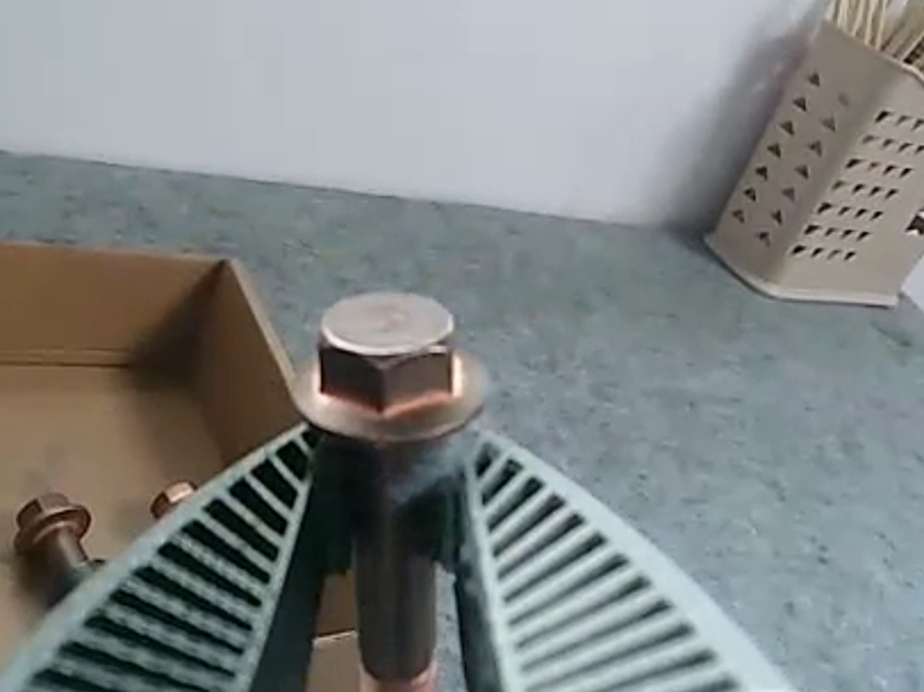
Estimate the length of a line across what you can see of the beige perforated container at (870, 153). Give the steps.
Actual size ≈ 15.7 cm
Edge pixels: (802, 299), (920, 73)
Size in pixels = √((920 - 802)² + (299 - 73)²) = 255 px
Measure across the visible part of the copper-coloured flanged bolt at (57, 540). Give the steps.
Actual size ≈ 2.1 cm
Edge pixels: (25, 562), (90, 520)
Size in pixels = √((90 - 25)² + (562 - 520)²) = 77 px
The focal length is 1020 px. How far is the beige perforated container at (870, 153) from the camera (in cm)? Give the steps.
Depth = focal length · actual size / size in pixels = 1020 · 15.7 / 255 = 62.8 cm
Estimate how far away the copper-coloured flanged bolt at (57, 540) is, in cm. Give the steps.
Depth = focal length · actual size / size in pixels = 1020 · 2.1 / 77 = 27.8 cm
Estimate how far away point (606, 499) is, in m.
0.412
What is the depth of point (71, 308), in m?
0.343
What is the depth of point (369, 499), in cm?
11.6
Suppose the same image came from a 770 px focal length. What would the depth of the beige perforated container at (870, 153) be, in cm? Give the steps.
Depth = focal length · actual size / size in pixels = 770 · 15.7 / 255 = 47.4 cm
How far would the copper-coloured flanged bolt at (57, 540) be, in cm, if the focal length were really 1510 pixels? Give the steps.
Depth = focal length · actual size / size in pixels = 1510 · 2.1 / 77 = 41.2 cm
